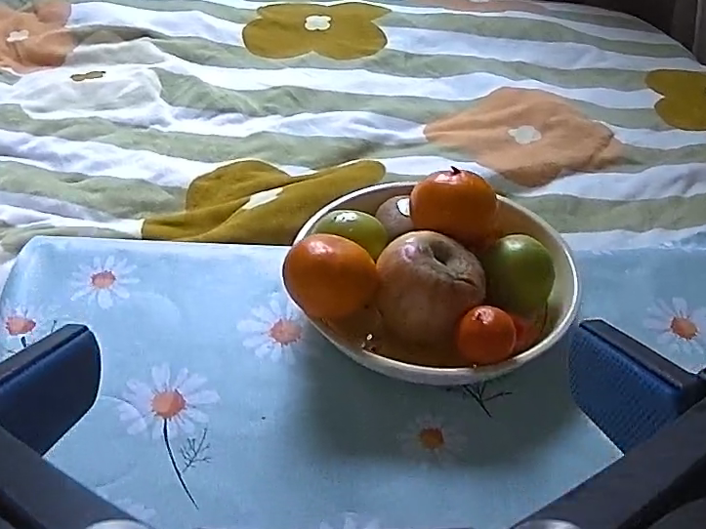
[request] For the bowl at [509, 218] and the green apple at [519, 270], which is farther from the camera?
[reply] The bowl
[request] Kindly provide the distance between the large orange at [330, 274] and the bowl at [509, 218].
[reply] 18.1 centimetres
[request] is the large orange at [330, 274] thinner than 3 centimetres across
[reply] No
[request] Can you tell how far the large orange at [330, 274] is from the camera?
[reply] 42.9 centimetres
